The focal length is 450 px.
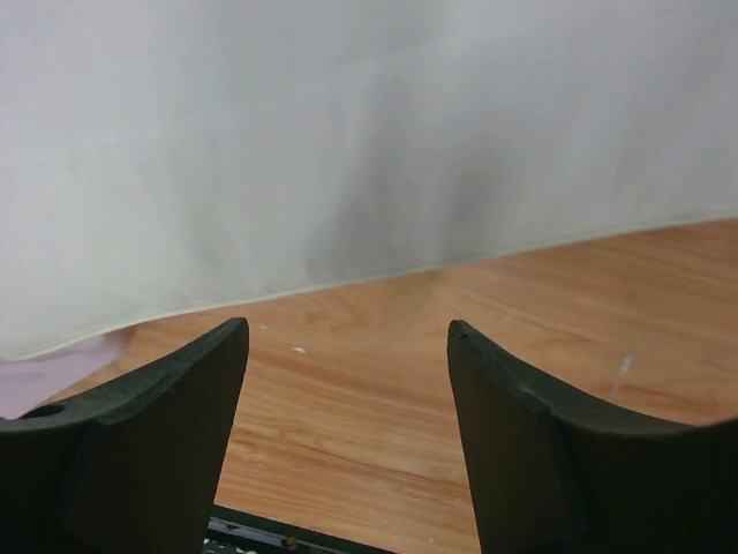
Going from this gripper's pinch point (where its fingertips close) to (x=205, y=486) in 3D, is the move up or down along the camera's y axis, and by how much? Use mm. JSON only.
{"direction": "down", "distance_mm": 34}

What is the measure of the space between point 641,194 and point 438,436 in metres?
0.19

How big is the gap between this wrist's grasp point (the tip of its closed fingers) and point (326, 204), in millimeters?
54

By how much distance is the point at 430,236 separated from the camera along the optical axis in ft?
0.56

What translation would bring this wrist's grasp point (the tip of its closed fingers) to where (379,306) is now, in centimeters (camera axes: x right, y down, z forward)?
(1.5, -0.1, 11.3)

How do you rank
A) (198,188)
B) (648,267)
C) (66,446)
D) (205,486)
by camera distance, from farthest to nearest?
(648,267) → (198,188) → (205,486) → (66,446)

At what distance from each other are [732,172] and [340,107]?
0.460 ft

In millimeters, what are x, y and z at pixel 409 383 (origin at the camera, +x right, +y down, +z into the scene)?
(27, 67, 275)

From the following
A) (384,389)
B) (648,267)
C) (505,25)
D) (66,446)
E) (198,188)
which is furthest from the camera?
(384,389)

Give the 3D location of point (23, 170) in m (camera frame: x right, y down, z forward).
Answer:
(-0.136, -0.041, 0.176)

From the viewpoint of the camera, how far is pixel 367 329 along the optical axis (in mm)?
267

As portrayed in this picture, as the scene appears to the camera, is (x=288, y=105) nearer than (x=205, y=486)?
No

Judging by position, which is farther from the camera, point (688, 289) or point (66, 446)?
point (688, 289)

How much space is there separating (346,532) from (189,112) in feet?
0.94

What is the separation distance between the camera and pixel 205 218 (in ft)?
0.60

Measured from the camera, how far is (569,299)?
0.25 m

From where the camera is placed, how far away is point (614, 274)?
243mm

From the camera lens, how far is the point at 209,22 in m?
0.15

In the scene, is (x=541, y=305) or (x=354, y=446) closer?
(x=541, y=305)

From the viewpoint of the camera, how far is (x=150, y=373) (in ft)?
0.32

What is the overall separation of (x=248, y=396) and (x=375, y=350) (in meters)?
0.09

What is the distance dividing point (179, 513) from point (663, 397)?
272 mm

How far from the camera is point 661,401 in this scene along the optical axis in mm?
261

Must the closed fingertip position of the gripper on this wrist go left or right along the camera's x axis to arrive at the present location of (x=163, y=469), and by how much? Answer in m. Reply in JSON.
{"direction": "left", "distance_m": 0.034}

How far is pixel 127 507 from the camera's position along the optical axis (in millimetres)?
75

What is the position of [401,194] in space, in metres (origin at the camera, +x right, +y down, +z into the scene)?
(0.013, -0.029, 0.166)

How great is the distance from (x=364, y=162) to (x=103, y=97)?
102 millimetres
